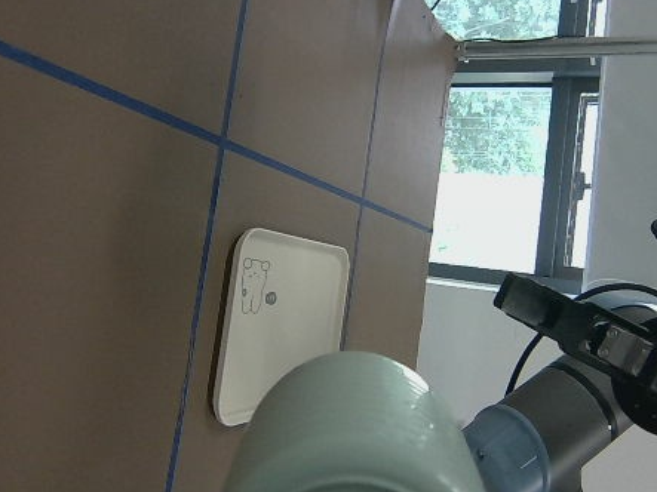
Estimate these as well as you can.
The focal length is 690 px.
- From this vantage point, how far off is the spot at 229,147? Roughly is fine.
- About 0.73 m.
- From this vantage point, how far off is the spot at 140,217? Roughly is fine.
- About 0.61 m.
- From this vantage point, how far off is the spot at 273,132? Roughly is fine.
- About 0.80 m.
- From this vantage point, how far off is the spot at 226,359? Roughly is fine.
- About 0.76 m.
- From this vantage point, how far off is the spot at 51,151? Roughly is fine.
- About 0.51 m.
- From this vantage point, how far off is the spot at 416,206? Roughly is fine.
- About 1.31 m.
